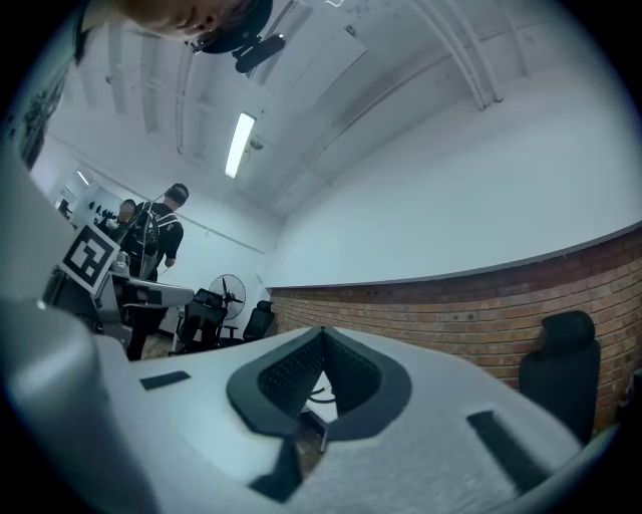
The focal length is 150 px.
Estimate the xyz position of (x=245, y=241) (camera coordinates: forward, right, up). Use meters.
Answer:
(2.957, -1.613, 0.250)

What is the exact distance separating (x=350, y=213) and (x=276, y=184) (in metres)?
1.876

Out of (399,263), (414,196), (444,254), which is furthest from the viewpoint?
(414,196)

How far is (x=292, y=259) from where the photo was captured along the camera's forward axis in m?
2.342

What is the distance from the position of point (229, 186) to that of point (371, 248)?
337.8cm

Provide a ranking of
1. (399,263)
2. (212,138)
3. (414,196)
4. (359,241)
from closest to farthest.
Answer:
(399,263), (414,196), (359,241), (212,138)

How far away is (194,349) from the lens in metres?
1.300

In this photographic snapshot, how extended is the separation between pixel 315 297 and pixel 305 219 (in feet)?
4.560

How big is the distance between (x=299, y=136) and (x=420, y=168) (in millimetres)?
1665

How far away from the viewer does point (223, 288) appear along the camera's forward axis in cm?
230.1

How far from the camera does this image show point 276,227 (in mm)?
3489

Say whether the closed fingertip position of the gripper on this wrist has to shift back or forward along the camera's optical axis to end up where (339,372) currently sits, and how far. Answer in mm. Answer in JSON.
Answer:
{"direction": "back", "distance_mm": 21}

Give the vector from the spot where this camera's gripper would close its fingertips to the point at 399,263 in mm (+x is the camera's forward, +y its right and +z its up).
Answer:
(832, 520, -14)

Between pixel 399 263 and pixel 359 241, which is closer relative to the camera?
pixel 399 263

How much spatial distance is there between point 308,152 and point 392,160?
4.178 ft

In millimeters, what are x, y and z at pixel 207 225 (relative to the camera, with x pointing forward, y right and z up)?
(2526, -2262, 550)

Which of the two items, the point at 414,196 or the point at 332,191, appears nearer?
the point at 414,196

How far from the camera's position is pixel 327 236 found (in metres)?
1.789

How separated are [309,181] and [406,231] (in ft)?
6.318

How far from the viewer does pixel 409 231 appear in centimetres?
95.9

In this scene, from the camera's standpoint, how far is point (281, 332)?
2.032m

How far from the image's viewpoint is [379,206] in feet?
4.207

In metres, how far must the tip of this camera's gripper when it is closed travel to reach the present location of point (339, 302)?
1.386

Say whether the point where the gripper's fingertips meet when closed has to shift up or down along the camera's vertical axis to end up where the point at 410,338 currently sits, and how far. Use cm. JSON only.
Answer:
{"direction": "down", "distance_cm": 48.3}

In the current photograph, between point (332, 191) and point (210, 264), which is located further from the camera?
point (210, 264)

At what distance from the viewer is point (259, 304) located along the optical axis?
2316 millimetres

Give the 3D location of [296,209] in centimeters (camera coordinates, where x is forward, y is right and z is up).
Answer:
(314.3, -55.7, 94.5)
